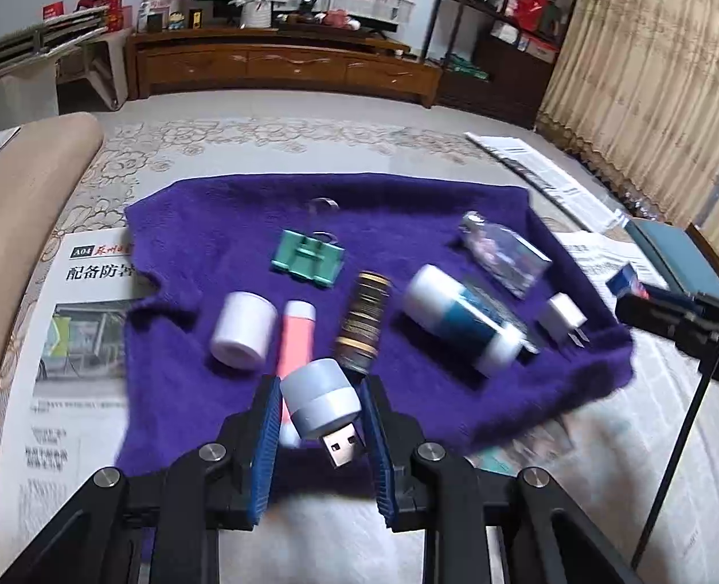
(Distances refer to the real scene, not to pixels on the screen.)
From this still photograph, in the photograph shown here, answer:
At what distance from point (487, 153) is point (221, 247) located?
17.91 inches

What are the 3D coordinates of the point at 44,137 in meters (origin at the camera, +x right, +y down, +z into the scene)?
(-0.333, -0.172, 0.237)

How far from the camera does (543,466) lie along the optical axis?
0.183 meters

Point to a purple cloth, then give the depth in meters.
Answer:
(222, 219), 0.241 meters

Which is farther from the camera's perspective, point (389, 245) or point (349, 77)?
point (349, 77)

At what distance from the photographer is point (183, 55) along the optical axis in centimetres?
137.9

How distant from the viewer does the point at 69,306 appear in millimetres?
178

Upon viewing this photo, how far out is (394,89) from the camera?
191.1 centimetres

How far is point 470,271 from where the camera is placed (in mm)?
282

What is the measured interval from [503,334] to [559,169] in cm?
56.1

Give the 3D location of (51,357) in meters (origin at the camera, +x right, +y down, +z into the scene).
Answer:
(-0.187, 0.040, 0.152)

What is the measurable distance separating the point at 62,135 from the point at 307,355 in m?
0.358

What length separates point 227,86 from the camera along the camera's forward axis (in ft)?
5.301

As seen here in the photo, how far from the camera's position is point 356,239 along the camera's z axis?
27.6 centimetres

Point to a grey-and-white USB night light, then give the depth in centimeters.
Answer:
(320, 398), 10.7 centimeters

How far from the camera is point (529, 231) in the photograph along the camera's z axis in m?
0.323

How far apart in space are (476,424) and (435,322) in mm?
70

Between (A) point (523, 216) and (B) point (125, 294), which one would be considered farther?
(A) point (523, 216)
